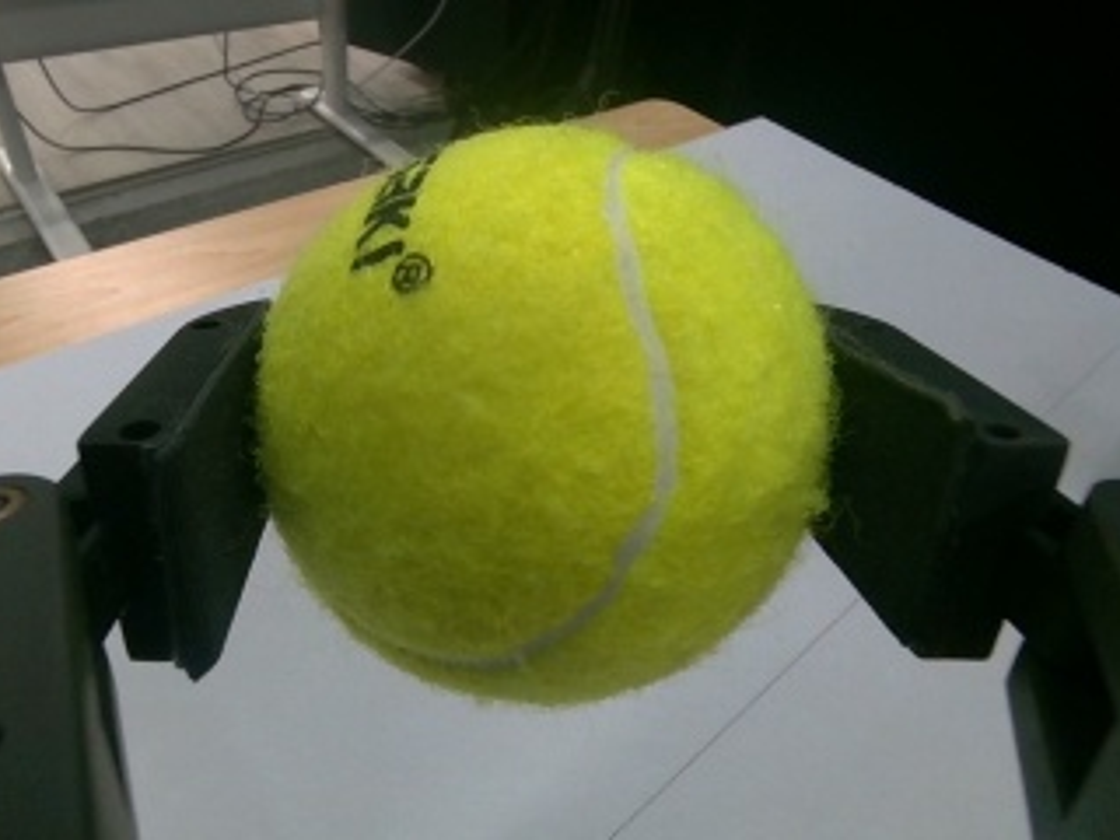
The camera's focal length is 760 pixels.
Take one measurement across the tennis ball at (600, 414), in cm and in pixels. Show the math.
True size ≈ 6.6 cm
Edges: (260, 414), (827, 414)
Size in pixels = 827 - 260 = 567 px
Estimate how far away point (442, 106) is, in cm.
213.4
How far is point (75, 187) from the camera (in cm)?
167.7
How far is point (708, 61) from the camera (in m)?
1.351
